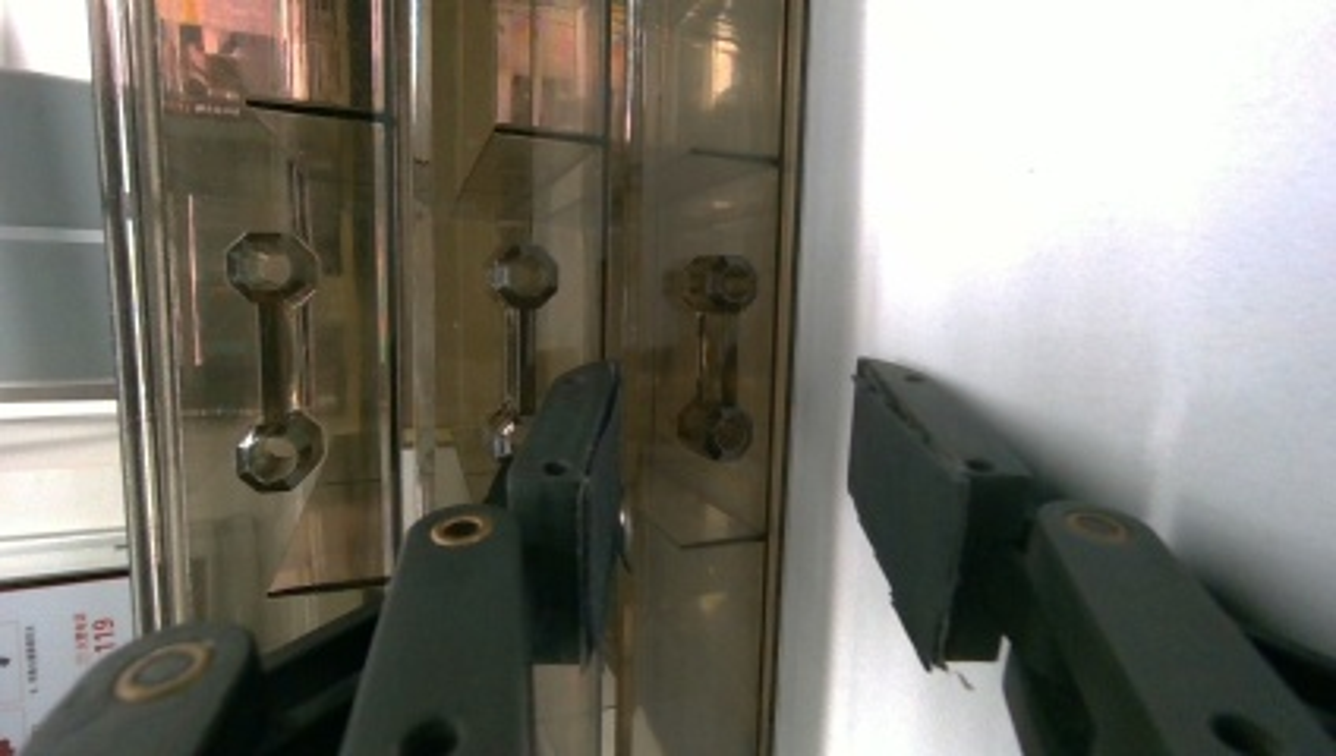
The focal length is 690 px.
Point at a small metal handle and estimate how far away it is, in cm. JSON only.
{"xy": [272, 259], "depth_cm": 9.3}
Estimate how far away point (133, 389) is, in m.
0.091
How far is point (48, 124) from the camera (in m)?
1.350
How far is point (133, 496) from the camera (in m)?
0.093
